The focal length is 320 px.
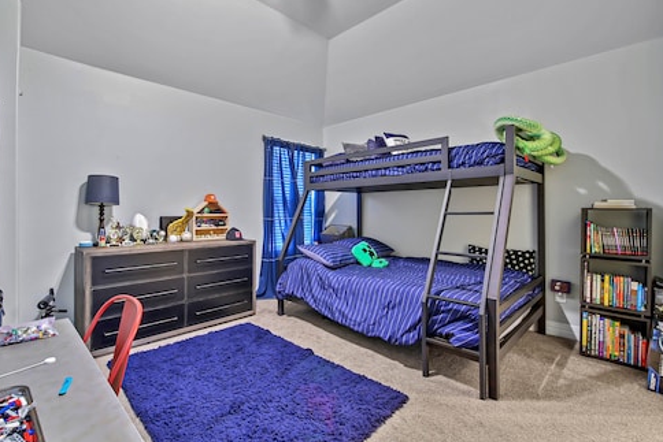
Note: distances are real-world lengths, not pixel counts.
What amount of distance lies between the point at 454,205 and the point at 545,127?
109cm

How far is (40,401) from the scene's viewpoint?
0.69 metres

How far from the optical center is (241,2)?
9.48 ft

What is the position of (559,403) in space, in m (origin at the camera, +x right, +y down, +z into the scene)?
(1.32, 1.08, 2.15)

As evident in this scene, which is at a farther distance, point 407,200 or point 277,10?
point 407,200

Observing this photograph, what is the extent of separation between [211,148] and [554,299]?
12.4 feet

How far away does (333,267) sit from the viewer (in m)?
3.17

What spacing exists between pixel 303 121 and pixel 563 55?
2.87m

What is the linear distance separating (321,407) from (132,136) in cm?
292

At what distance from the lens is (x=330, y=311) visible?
2919mm

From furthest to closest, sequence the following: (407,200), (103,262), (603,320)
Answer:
1. (407,200)
2. (603,320)
3. (103,262)

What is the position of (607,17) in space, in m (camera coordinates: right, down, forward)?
(2.12, -1.61, 2.80)

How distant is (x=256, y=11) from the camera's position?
3.04 meters

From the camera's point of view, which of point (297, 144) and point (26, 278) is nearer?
point (26, 278)

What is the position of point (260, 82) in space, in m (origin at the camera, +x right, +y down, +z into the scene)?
(-0.88, -1.66, 3.75)

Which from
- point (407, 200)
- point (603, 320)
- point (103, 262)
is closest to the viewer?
point (103, 262)

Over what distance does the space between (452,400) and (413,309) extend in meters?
0.57

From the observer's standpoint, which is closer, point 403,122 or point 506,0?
point 506,0

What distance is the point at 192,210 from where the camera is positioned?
3229 mm

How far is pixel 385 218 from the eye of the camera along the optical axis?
171 inches

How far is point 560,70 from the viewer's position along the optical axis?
10.5 feet

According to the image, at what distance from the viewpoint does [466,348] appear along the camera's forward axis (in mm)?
2194

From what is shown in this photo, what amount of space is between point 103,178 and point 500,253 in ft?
10.2
